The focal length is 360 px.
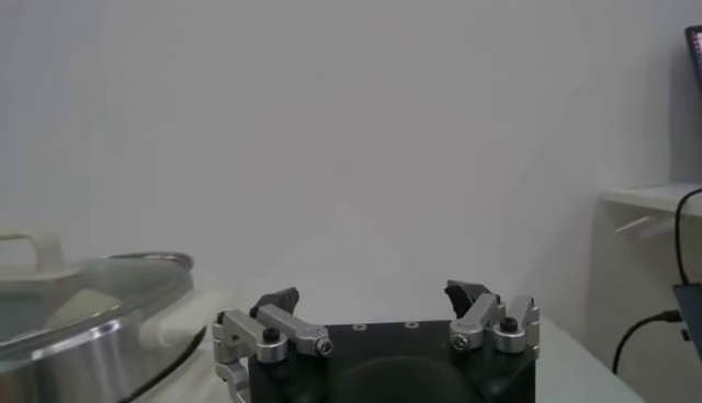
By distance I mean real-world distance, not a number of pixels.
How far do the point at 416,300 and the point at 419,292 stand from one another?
1.6 cm

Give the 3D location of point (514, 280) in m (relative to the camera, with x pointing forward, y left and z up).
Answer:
(0.661, -0.292, -0.137)

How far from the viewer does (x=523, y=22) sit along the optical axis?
58.5 cm

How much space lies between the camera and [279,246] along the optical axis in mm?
650

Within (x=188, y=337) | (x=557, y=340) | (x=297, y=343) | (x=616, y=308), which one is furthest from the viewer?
(x=616, y=308)

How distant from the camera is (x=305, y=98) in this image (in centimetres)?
60.4

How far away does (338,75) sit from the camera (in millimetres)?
598

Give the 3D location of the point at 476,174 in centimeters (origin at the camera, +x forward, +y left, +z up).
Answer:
(63.0, -21.1, 5.4)

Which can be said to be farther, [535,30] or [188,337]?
[535,30]

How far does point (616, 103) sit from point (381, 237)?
460 mm

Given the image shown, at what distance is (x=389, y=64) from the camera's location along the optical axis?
59.6cm

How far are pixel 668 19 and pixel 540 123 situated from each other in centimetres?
25.3

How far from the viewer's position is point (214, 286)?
2.173 feet

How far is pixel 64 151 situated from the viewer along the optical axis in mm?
618

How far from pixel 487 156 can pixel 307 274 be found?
37.9cm

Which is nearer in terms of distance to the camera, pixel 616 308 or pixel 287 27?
pixel 287 27

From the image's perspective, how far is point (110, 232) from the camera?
647 millimetres

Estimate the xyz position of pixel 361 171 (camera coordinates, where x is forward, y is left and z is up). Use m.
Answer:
(0.628, -0.011, 0.059)

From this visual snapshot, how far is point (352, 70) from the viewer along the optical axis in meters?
0.597

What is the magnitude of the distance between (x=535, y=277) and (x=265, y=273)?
1.612 ft

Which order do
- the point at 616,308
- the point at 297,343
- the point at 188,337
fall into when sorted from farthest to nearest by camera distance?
the point at 616,308
the point at 188,337
the point at 297,343

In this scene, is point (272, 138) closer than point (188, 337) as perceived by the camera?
No

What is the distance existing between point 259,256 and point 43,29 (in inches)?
19.80
